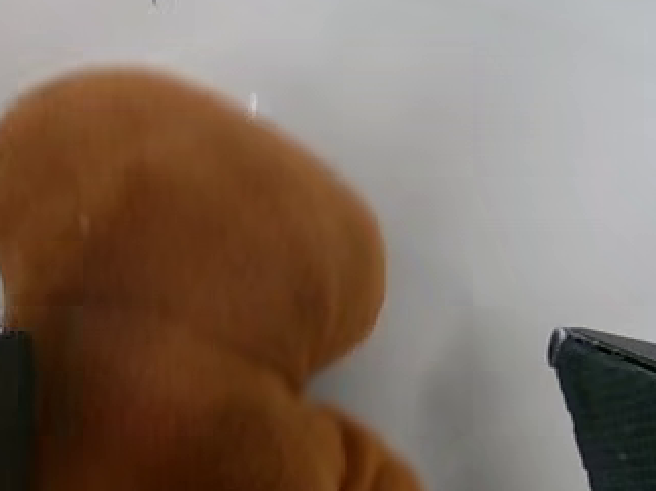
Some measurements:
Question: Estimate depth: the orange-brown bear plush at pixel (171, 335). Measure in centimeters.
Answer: The orange-brown bear plush at pixel (171, 335) sits about 9.6 centimetres away.

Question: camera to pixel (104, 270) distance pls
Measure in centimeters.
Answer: I'd estimate 9.9 centimetres.

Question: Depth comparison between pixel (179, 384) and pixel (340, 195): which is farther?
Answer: Pixel (340, 195) lies farther out.

